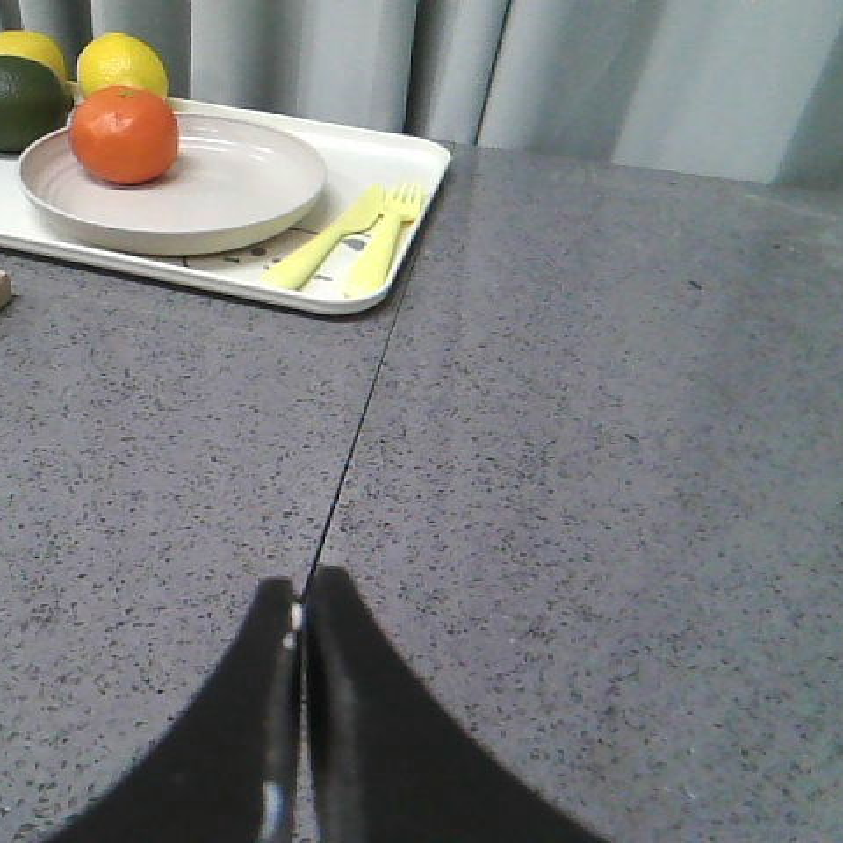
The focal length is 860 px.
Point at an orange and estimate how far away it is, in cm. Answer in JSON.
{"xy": [123, 127], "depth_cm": 55.7}
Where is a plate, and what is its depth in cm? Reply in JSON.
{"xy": [241, 183], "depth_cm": 61.3}
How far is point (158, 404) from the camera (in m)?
0.409
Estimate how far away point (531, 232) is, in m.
0.578
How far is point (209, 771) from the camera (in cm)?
7.0
